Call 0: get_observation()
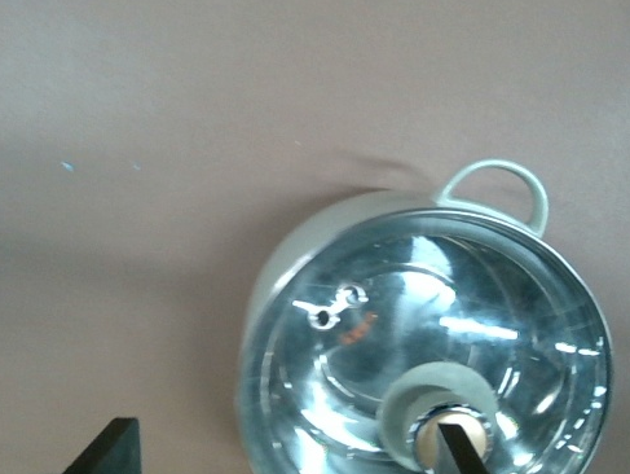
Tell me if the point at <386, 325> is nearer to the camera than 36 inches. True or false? true
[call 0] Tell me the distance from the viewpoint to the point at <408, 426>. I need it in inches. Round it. 10
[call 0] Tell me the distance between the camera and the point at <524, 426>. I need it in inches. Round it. 14
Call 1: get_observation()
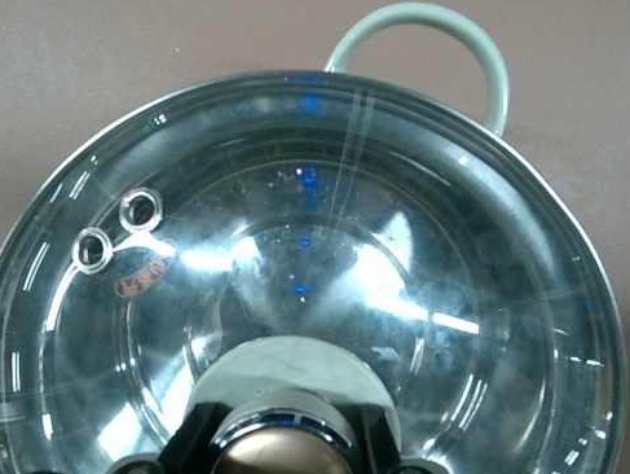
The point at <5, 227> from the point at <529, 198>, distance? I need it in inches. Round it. 12
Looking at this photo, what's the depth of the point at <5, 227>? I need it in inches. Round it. 12
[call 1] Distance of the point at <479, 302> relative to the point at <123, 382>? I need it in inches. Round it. 6
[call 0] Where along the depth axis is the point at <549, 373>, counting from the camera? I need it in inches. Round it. 14
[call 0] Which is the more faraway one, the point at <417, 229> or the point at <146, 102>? point at <146, 102>
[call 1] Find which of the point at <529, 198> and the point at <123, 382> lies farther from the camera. point at <123, 382>
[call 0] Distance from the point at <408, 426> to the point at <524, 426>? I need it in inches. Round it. 6
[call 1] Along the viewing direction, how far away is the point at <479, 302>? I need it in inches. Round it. 8
